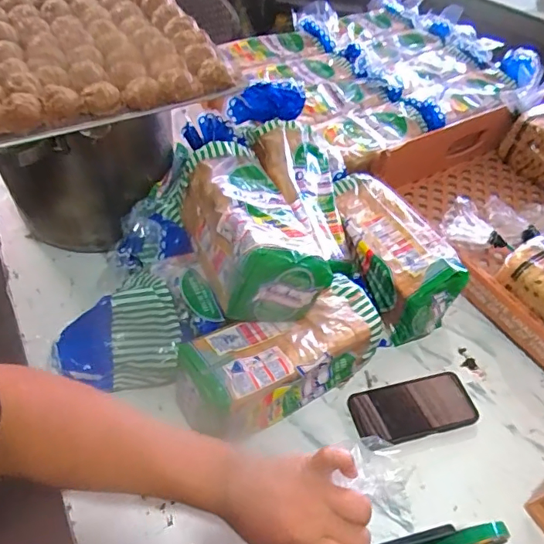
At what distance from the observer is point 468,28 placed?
118.0cm

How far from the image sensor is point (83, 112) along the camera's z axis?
578mm

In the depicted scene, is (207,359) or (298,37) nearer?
(207,359)

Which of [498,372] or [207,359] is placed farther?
[498,372]

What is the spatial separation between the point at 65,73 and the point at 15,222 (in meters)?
0.435

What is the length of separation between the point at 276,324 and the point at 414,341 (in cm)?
24.5

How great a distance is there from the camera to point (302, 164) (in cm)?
78.1

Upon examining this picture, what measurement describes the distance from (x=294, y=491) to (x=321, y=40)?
1.070 metres

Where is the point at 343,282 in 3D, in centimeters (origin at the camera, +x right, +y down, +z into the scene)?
(10.0, 1.6, 70.3)

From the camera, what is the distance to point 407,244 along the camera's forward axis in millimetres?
756

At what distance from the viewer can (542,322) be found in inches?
28.00

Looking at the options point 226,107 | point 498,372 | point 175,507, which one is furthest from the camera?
point 226,107

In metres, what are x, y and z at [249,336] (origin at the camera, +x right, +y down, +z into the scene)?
(-0.030, 0.083, 0.628)

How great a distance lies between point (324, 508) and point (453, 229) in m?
0.614

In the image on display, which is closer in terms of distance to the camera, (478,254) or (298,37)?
(478,254)

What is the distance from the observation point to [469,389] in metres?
0.709

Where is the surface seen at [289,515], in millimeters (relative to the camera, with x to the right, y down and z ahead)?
(12, 174, 347)

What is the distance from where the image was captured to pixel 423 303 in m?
0.705

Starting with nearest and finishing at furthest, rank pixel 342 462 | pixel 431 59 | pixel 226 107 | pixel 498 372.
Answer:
pixel 342 462
pixel 498 372
pixel 226 107
pixel 431 59

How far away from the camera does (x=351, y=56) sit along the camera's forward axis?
3.671 ft

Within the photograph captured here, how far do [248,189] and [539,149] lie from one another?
2.067 feet

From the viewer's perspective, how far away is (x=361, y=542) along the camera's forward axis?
1.156 ft

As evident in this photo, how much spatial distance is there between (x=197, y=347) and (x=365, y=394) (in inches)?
9.77
